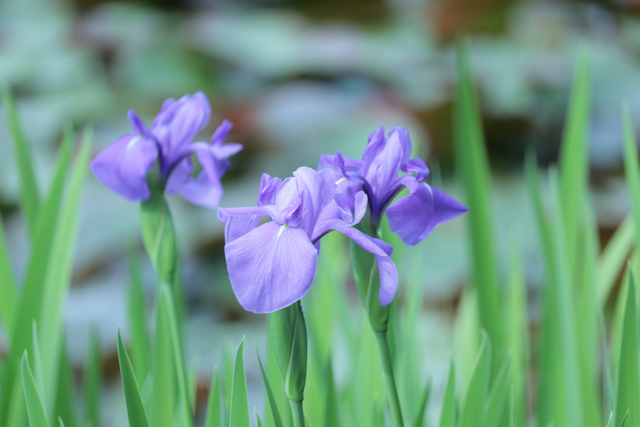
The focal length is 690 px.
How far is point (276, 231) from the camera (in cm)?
38.6
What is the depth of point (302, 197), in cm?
39.4
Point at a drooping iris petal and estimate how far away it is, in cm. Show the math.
Location: (271, 267)
Opposite edges: (234, 292), (310, 240)
Apparent size = √((310 - 234)² + (292 - 240)²) = 92 px
Physical size ≈ 4.9 cm
Distance from the camera = focal length · physical size / apparent size = 690 · 4.9 / 92 = 36.8 cm
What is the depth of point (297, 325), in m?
0.39
